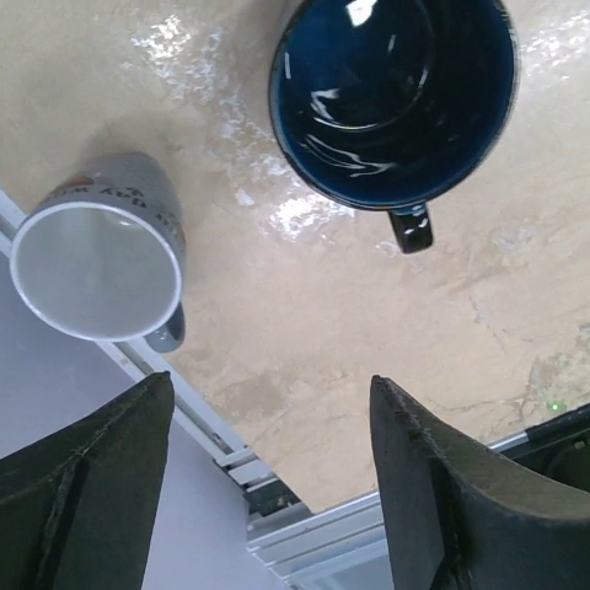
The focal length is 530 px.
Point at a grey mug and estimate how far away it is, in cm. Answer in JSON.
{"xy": [100, 261], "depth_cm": 24.1}
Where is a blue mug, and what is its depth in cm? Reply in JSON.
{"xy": [393, 86], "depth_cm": 26.2}
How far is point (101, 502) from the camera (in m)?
0.092
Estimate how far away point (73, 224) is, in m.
0.232
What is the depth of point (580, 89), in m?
0.274
